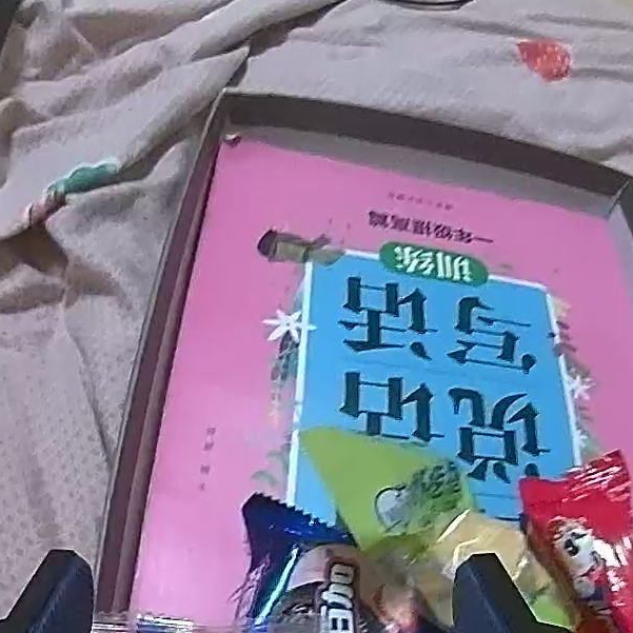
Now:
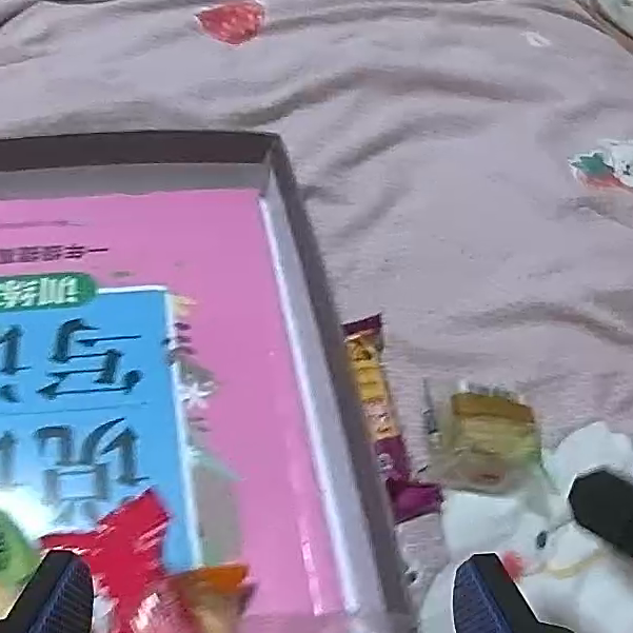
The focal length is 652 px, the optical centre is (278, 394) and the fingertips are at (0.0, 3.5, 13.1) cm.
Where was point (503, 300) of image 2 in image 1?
out of view
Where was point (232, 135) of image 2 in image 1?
[595, 167]
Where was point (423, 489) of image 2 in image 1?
out of view
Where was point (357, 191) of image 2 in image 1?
out of view
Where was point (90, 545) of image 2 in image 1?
[570, 493]
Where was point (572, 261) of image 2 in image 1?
out of view
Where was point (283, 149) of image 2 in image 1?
out of view
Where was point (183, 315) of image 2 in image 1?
[562, 315]
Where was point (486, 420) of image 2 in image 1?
out of view
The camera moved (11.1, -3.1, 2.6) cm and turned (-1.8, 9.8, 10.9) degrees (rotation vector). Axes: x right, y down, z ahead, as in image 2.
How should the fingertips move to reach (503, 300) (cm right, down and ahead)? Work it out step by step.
In image 1: out of view, so can't triangulate
Depth by eye ~ 29.2 cm
Right of the camera ~ 10.6 cm
Down from the camera ~ -4.4 cm
Offset = (right, down, depth) - fingertips = (10.6, -4.4, 29.2) - (0.0, 3.5, 13.1) = (10.6, -7.9, 16.1) cm
Between the fingers? no
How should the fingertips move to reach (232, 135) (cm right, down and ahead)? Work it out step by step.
In image 1: (595, 167)
Lens distortion: too large to triangulate
Depth by eye ~ 29.4 cm
Right of the camera ~ -2.2 cm
Down from the camera ~ -12.4 cm
Offset = (right, down, depth) - fingertips = (-2.2, -12.4, 29.4) - (0.0, 3.5, 13.1) = (-2.2, -15.9, 16.3) cm
Between the fingers? no
